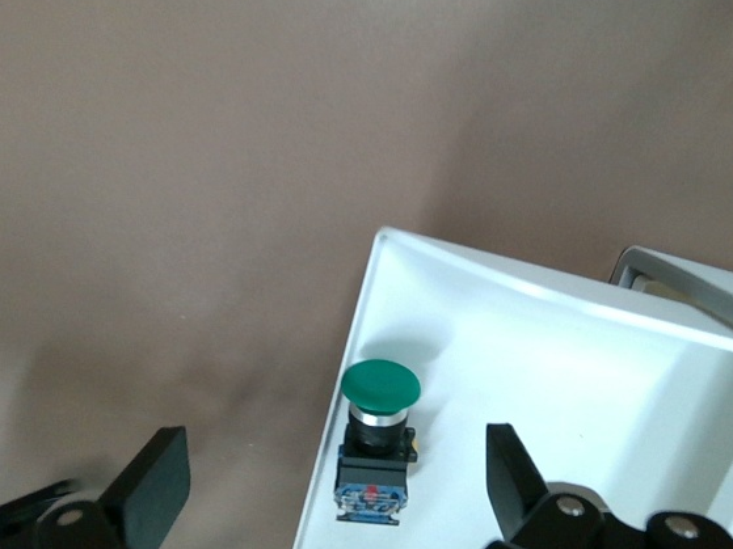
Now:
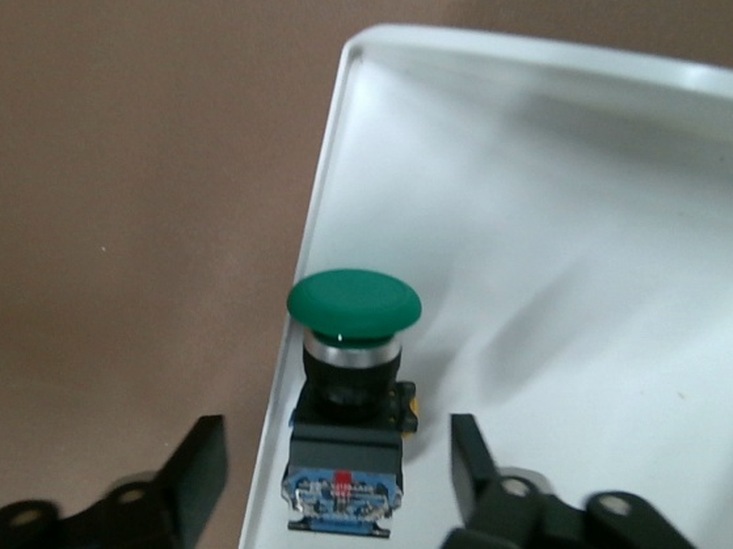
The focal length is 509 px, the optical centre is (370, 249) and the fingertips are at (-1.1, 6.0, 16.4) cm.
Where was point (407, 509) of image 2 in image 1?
[409, 507]
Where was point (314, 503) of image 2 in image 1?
[353, 504]
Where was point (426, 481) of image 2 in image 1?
[421, 489]
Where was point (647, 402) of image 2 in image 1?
[563, 439]
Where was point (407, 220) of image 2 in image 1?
[412, 328]
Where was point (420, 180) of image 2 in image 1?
[421, 303]
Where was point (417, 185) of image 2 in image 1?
[419, 307]
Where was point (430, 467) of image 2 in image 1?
[423, 479]
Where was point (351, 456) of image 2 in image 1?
[377, 476]
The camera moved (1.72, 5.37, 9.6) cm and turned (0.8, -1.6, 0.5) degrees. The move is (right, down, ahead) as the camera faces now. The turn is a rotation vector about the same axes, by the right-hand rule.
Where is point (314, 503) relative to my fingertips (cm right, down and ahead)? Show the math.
Match in image 1: (353, 504)
Lens distortion: small
Corrected for the turn = (353, 504) rotated by (-0.8, 1.6, -0.5) degrees = (369, 513)
Shift in x = 369 − 314 = 55 px
Pixels from centre = 369 − 370 = -1 px
Depth = (focal length × move right − pixels from centre × move ahead) ÷ shift = (509 × 1.72 − (-1) × 9.6) ÷ 55 = (875.48 − (-9.6)) ÷ 55 = 885.08 ÷ 55 = 16.1 cm
Right of the camera = (x − centre x) × depth ÷ focal length = (314 − 370) × 16.1 ÷ 509 = -1.8 cm
Down from the camera = (y − centre y) × depth ÷ focal length = (503 − 249) × 16.1 ÷ 509 = 8.0 cm
Offset = (right, down, depth) − fingertips = (-1.8, 8.0, 16.1) − (-1.1, 6.0, 16.4) = (-0.7, 2.0, -0.3) cm
Would closing now pinch that exact spot? no
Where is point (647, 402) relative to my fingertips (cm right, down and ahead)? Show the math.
Match in image 1: (563, 439)
Lens distortion: small
Corrected for the turn = (563, 439) rotated by (-0.8, 1.6, -0.5) degrees = (582, 448)
Shift in x = 582 − 647 = -65 px
Pixels from centre = 582 − 370 = 212 px
Depth = (focal length × move right − pixels from centre × move ahead) ÷ shift = (509 × 1.72 − 212 × 9.6) ÷ (-65) = (875.48 − 2035.2) ÷ (-65) = -1159.72 ÷ (-65) = 17.8 cm
Right of the camera = (x − centre x) × depth ÷ focal length = (647 − 370) × 17.8 ÷ 509 = 9.7 cm
Down from the camera = (y − centre y) × depth ÷ focal length = (402 − 249) × 17.8 ÷ 509 = 5.4 cm
Offset = (right, down, depth) − fingertips = (9.7, 5.4, 17.8) − (-1.1, 6.0, 16.4) = (10.8, -0.6, 1.4) cm
Would closing now pinch that exact spot? no
